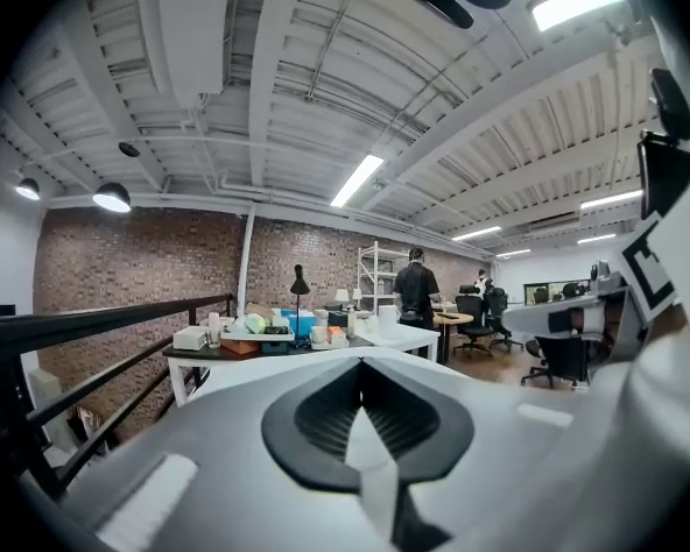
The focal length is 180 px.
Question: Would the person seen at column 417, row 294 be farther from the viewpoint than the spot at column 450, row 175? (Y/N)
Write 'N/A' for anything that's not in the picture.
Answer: N

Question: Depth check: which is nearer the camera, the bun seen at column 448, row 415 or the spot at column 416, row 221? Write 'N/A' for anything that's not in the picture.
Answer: N/A

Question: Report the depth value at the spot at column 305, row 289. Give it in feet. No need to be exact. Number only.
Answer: 4

